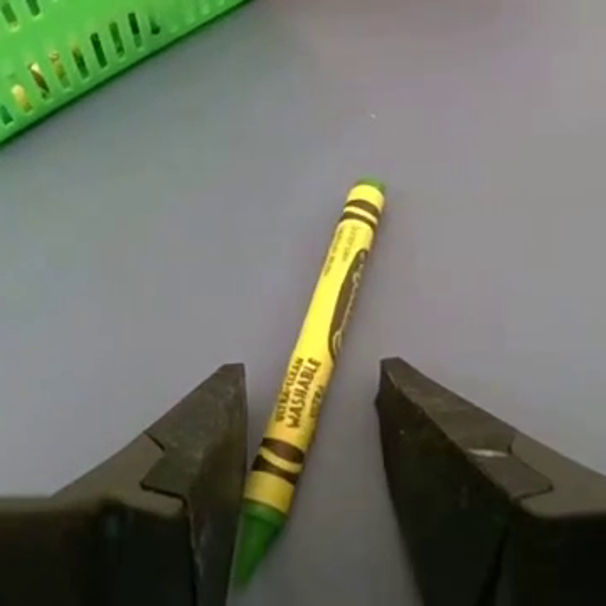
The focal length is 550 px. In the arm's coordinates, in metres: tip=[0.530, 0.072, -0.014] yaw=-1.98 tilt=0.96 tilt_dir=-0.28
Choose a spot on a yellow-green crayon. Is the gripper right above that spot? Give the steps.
Yellow-green crayon: pixel (317, 352)
Where the gripper would land: (314, 393)
Error right in the image ≈ 0.002 m
Error up in the image ≈ 0.001 m
Image right, in the arm's axes = (cos(yaw), sin(yaw)) = (cos(-1.98), sin(-1.98)) = (-0.398, -0.917)
Image up, in the arm's axes = (-sin(yaw), cos(yaw)) = (0.917, -0.398)
Move = error right × image right + error up × image up = 0.002 × (-0.398, -0.917) + 0.001 × (0.917, -0.398) = (0.000, -0.002) m
Target = tip + move = (0.530, 0.072) + (0.000, -0.002) = (0.530, 0.070) m
Length of the move = √(0.000² + (-0.002)²) = 0.002 m
Lined up (within 0.02 m)? 0.002 < 0.02, so yes
